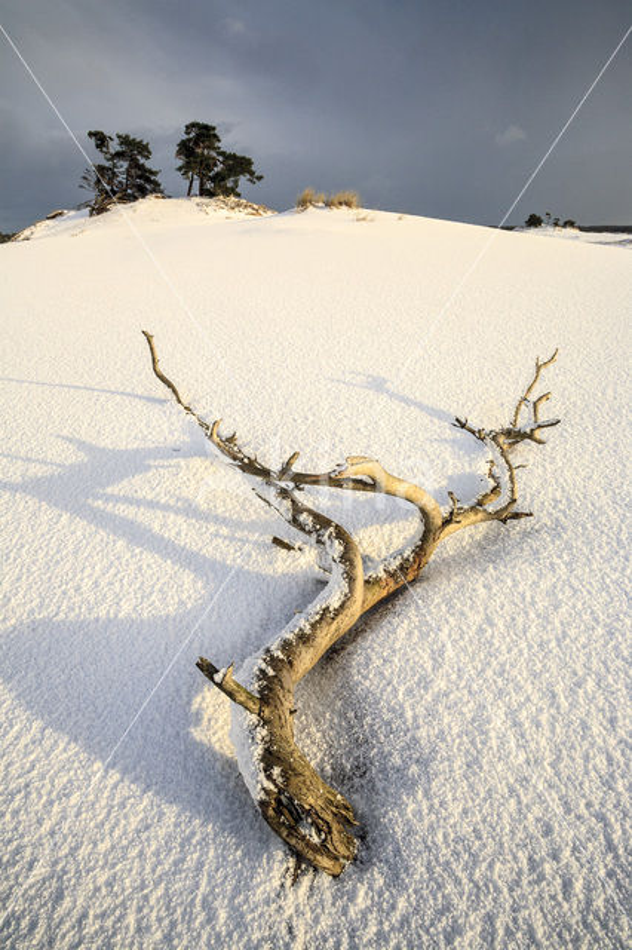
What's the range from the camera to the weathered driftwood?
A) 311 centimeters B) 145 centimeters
B)
